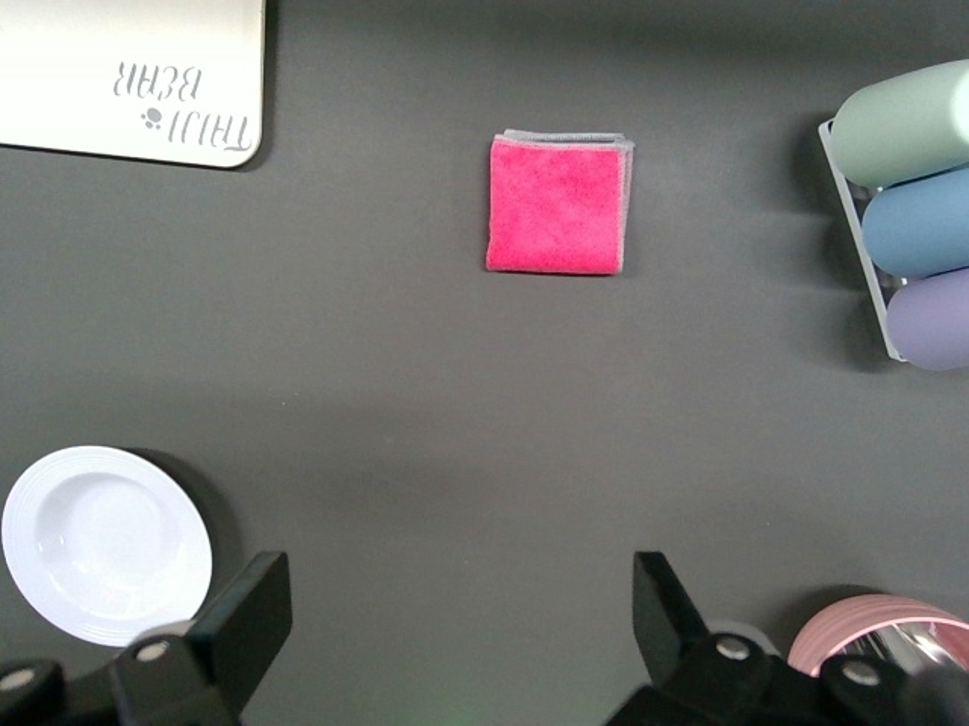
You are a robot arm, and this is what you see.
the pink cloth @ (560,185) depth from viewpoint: 507 millimeters
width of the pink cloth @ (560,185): 120 millimeters
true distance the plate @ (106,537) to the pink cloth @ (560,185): 588 millimeters
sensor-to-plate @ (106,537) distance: 616 millimeters
